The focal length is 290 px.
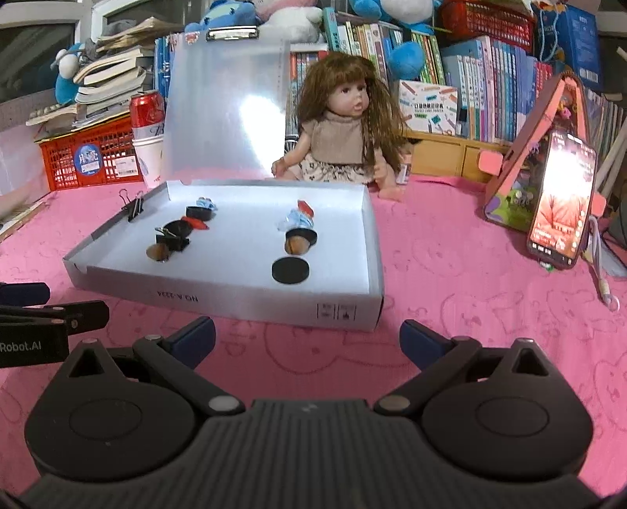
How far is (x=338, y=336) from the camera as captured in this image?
20.5 centimetres

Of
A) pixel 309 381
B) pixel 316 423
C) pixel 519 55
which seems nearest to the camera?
pixel 316 423

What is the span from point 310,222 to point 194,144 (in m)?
0.286

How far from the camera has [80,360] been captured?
62mm

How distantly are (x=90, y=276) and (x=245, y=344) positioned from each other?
16.7 cm

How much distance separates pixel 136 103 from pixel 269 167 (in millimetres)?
272

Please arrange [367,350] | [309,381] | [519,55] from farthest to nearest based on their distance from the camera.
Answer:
[519,55]
[367,350]
[309,381]

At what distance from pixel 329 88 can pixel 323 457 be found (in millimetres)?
436

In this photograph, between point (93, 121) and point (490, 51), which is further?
point (93, 121)

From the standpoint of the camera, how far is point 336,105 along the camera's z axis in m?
0.404

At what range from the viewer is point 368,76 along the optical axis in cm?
38.8

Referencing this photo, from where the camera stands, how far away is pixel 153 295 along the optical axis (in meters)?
0.215

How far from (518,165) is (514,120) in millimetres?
284

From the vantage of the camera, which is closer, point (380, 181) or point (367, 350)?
point (367, 350)

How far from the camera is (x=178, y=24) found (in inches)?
16.98

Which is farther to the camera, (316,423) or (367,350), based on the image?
(367,350)

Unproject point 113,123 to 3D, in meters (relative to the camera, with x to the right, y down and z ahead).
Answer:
(-0.408, -0.260, 0.465)

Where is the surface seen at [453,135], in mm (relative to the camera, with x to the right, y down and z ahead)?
(281, -222, 490)

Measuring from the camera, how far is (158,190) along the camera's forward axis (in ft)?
1.275

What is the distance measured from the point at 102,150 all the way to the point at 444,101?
725mm

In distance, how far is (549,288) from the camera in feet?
0.791

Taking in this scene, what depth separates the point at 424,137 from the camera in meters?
0.489

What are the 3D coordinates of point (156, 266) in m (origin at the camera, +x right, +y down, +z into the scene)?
(-0.156, 0.017, 0.269)
